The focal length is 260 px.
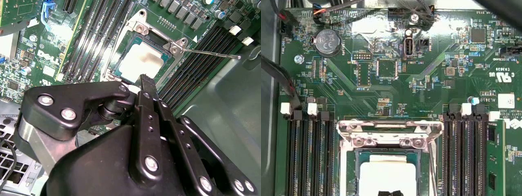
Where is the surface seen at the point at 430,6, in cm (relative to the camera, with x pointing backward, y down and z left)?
(-20.2, -7.0, -3.0)

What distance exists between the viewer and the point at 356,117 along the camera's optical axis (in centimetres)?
20.6

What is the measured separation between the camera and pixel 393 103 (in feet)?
0.69

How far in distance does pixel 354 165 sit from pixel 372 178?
0.02m

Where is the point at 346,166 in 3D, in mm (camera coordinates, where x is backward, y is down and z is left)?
(-206, 54, 36)

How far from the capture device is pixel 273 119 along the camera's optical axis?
0.20 metres

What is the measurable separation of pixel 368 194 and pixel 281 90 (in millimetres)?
107

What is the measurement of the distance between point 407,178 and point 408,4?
0.468 feet

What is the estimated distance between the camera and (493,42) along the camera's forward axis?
0.21 m

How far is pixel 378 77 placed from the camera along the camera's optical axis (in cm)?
21.1

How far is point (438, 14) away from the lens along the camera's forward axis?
215 mm

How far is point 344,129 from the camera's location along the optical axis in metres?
0.20

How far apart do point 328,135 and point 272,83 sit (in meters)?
0.06

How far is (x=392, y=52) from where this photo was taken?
0.21m

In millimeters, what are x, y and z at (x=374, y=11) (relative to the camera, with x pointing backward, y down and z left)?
(-213, -71, 14)

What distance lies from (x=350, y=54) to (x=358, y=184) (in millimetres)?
101

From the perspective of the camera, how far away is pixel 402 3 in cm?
22.5
